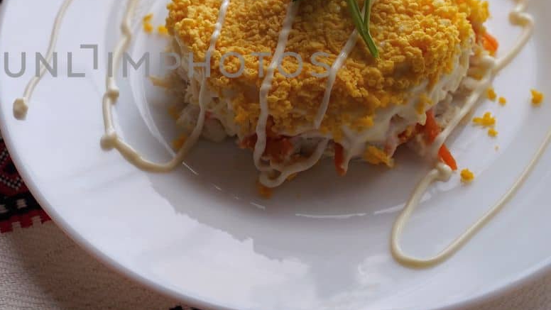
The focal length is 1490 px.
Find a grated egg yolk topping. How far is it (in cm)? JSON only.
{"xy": [323, 27], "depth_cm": 48.3}
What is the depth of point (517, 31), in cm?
51.9
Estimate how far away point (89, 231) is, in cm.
46.5
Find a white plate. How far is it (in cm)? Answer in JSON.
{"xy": [358, 208], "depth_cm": 48.3}
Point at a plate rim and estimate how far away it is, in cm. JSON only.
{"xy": [446, 306], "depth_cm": 43.9}
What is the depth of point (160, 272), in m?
0.46
